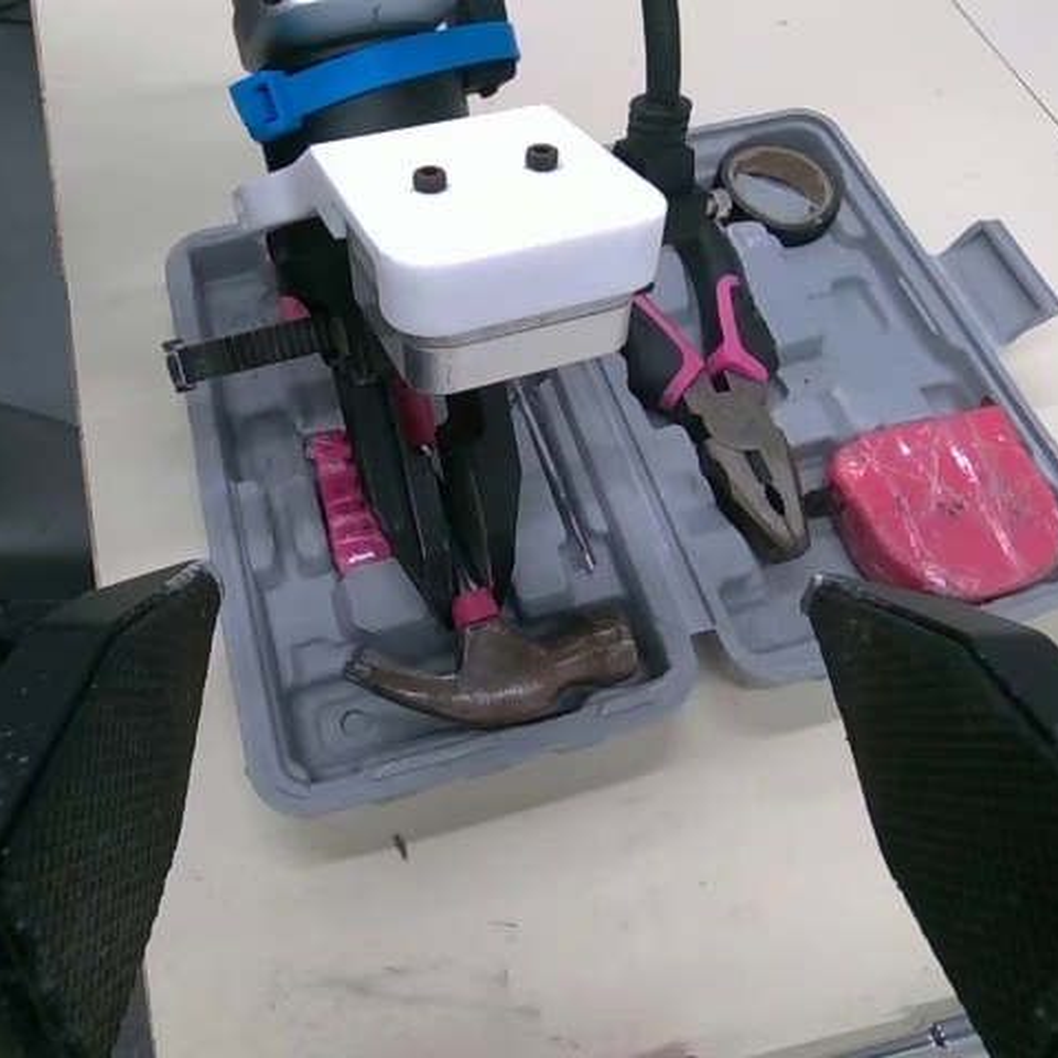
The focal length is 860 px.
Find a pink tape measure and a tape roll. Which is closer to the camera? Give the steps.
Pink tape measure: pixel (948, 503), depth ≈ 24.1 cm
Tape roll: pixel (779, 190), depth ≈ 30.5 cm
Comparison: 24.1 < 30.5
Closer to the camera: pink tape measure
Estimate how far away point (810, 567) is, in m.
0.254
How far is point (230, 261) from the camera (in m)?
0.292
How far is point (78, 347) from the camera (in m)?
0.295
